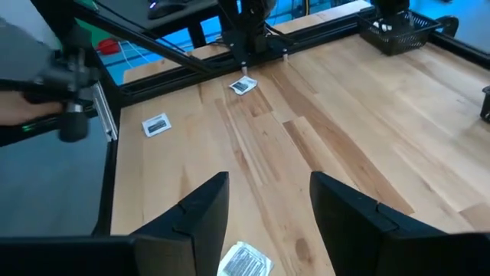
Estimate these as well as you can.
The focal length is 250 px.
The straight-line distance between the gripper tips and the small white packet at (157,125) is 45.0 cm.
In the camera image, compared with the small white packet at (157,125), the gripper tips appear lower.
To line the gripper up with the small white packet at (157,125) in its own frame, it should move 20.0 cm to the left and 9.8 cm down.
